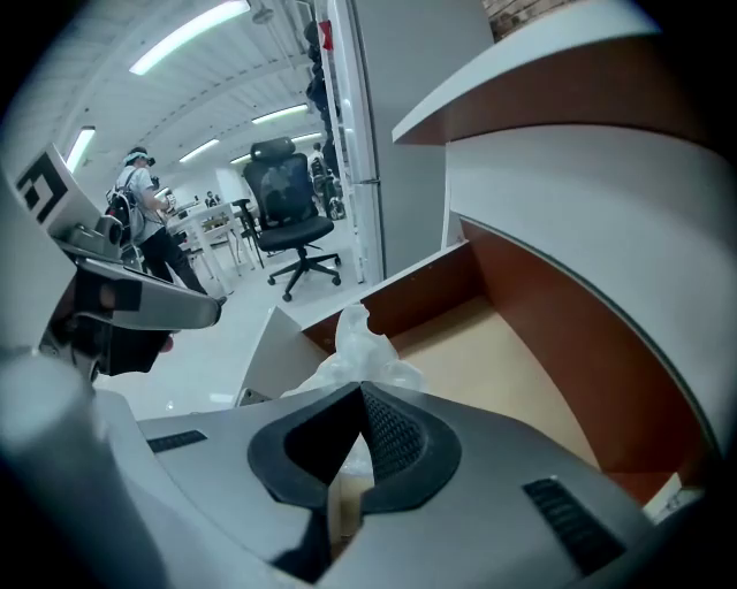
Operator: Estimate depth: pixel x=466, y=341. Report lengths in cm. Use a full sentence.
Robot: The distance between the camera and pixel x=466, y=341 comes out to 20.4cm.
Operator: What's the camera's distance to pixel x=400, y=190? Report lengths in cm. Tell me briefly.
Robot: In camera coordinates, pixel x=400, y=190 has a depth of 49.3cm.
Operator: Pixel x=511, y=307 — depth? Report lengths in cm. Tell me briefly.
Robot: Along the camera's viewing axis, pixel x=511, y=307 is 16.9cm out.
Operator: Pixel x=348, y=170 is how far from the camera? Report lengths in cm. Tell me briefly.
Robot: The estimated depth of pixel x=348, y=170 from the camera is 85.4cm.
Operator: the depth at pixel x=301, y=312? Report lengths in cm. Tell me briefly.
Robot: Pixel x=301, y=312 lies at roughly 109.0cm from the camera.
